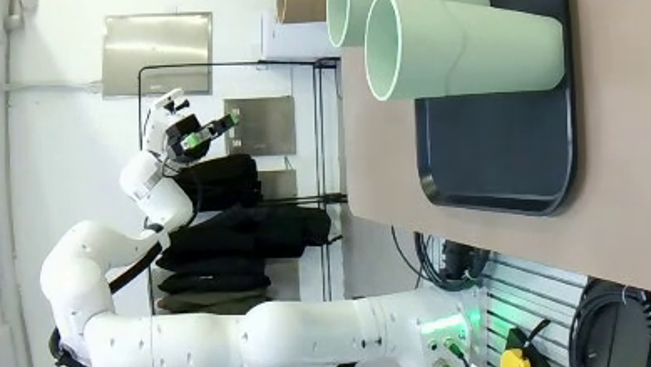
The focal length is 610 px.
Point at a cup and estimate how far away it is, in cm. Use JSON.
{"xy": [430, 47], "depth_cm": 44.0}
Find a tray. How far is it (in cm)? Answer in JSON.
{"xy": [494, 149], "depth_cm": 63.4}
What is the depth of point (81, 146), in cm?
366.9
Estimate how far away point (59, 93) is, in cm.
358.6
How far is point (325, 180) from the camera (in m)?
4.359
